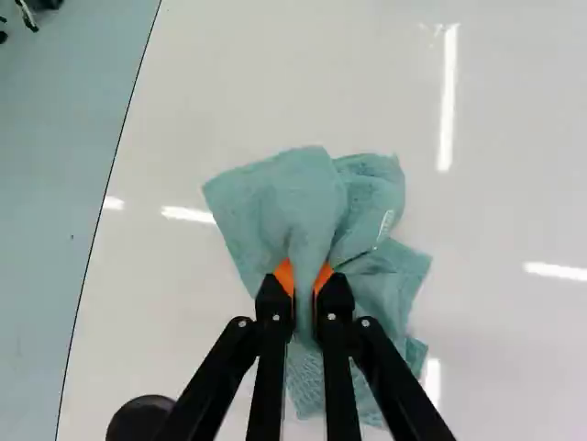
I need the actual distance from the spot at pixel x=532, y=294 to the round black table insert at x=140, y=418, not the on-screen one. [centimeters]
37.9 centimetres
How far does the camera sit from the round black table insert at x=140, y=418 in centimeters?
18.9 centimetres
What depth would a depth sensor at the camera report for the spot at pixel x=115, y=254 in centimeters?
21.4 centimetres
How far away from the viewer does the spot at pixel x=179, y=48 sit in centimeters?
25.0 centimetres
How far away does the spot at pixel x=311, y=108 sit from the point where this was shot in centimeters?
23.5 centimetres
